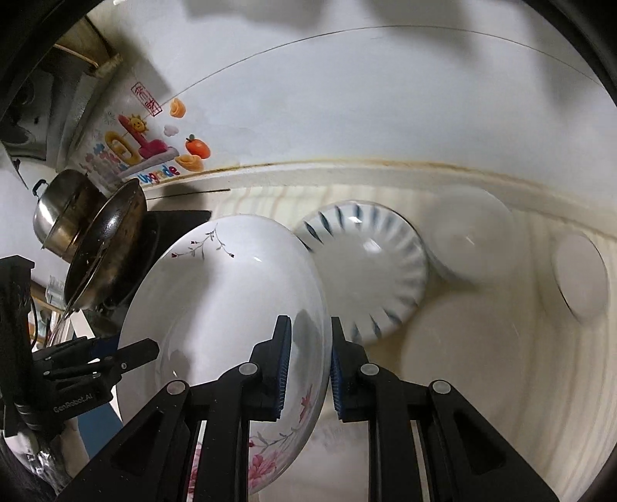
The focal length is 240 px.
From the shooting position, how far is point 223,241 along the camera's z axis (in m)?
0.161

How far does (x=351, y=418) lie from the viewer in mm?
64

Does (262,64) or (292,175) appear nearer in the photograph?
(262,64)

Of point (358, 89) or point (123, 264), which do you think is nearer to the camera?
point (358, 89)

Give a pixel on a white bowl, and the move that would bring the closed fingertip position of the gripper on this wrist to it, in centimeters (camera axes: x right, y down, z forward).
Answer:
(471, 239), offset (20.9, -6.8, 12.6)

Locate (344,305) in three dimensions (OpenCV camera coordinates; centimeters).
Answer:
(4.1, 4.7, 26.8)

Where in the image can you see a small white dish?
(579, 278)

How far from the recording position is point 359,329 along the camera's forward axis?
250 mm

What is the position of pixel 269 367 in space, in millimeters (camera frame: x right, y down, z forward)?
(-14, 37, 80)

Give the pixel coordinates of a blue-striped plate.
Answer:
(370, 270)

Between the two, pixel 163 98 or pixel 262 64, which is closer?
pixel 262 64

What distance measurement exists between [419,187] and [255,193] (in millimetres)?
276

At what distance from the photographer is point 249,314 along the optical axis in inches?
6.13

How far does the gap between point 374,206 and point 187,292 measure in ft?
0.837

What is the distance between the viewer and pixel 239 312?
0.523 ft

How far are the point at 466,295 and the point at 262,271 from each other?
22.6 cm

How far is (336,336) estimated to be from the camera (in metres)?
0.096

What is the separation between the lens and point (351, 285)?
277 mm

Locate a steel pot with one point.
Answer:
[58,216]

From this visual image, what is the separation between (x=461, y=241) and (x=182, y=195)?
580mm

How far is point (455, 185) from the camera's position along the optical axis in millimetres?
258
